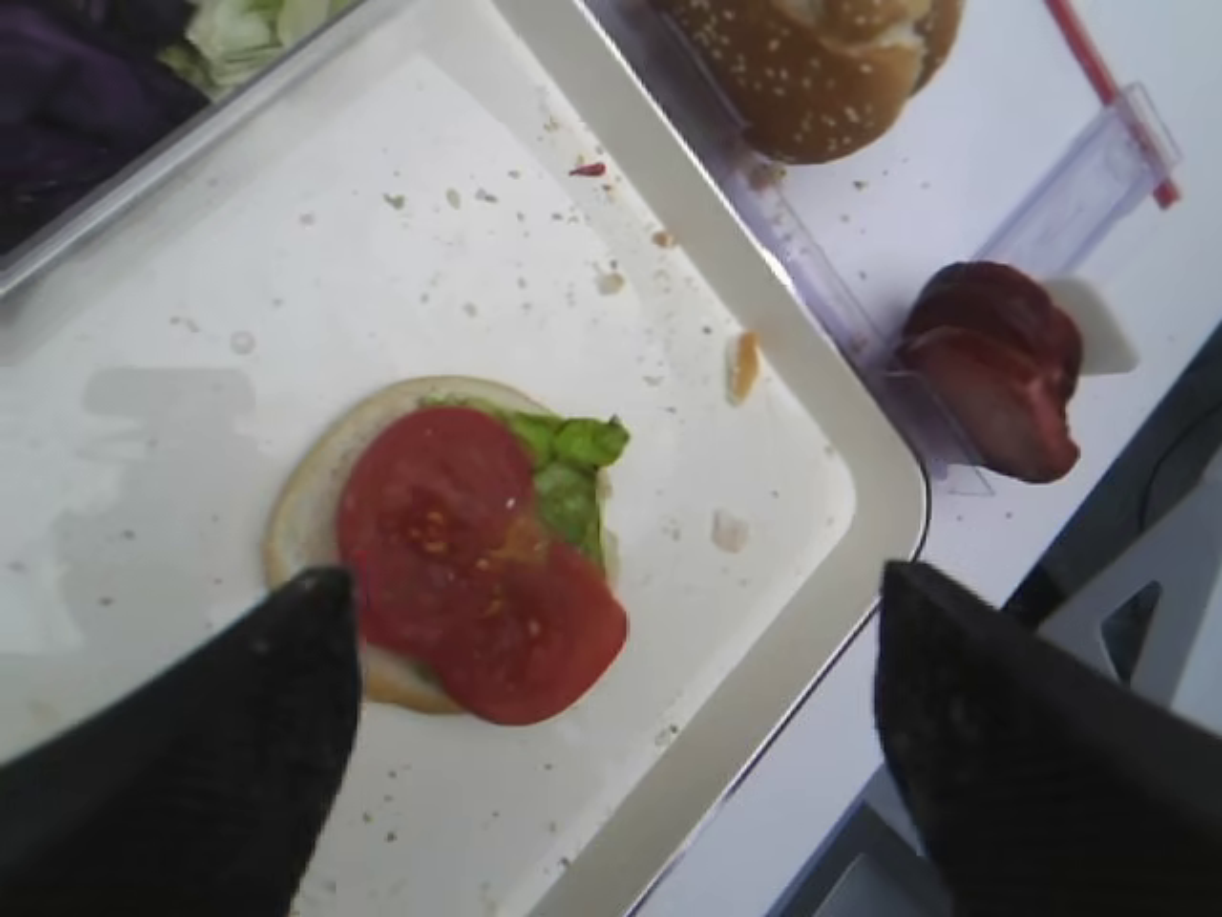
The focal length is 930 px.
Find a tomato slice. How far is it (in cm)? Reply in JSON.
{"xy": [468, 587], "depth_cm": 23.1}
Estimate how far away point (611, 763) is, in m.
0.281
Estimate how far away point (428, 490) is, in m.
0.231
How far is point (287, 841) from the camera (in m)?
0.098
